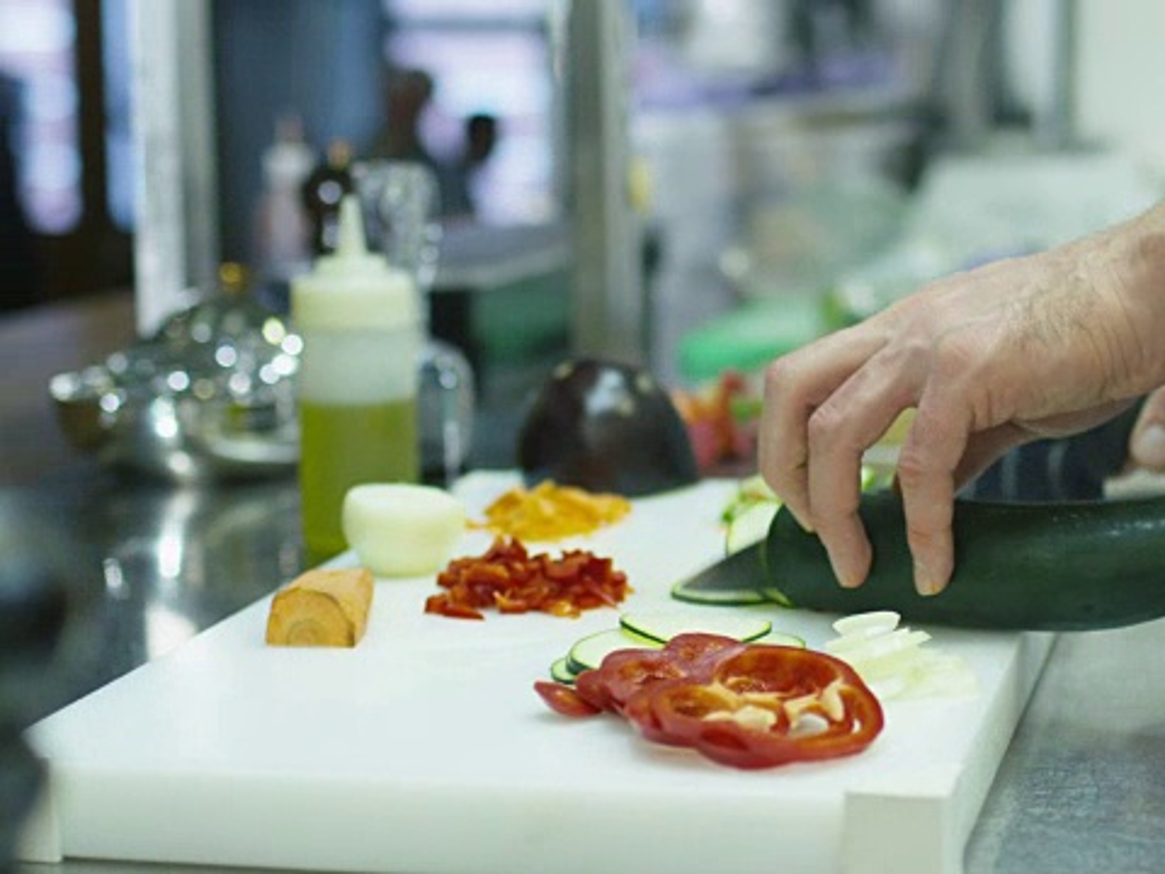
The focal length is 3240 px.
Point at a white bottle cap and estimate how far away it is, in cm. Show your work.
Location: (353, 285)
Edge pixels: (314, 265), (418, 319)
Size in pixels = sqrt((418 - 314)**2 + (319 - 265)**2) = 117 px
True size ~ 6.2 cm
Distance = focal length * true size / size in pixels = 3240 * 6.2 / 117 = 171.7 cm
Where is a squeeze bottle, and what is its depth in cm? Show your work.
Location: (355, 379)
Edge pixels: (341, 549), (360, 205)
Size in pixels = sqrt((360 - 341)**2 + (549 - 205)**2) = 345 px
True size ~ 18.4 cm
Distance = focal length * true size / size in pixels = 3240 * 18.4 / 345 = 172.8 cm
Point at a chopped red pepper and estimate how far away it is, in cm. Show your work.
Location: (734, 700)
Edge pixels: (535, 685), (882, 717)
Size in pixels = sqrt((882 - 535)**2 + (717 - 685)**2) = 348 px
True size ~ 14.3 cm
Distance = focal length * true size / size in pixels = 3240 * 14.3 / 348 = 133.1 cm
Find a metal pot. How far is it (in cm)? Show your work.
Location: (192, 396)
Edge pixels: (61, 423), (294, 377)
Size in pixels = sqrt((294 - 61)**2 + (423 - 377)**2) = 237 px
True size ~ 14.3 cm
Distance = focal length * true size / size in pixels = 3240 * 14.3 / 237 = 195.5 cm
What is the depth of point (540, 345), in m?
2.530
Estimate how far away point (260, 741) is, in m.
1.352
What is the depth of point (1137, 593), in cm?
145.9
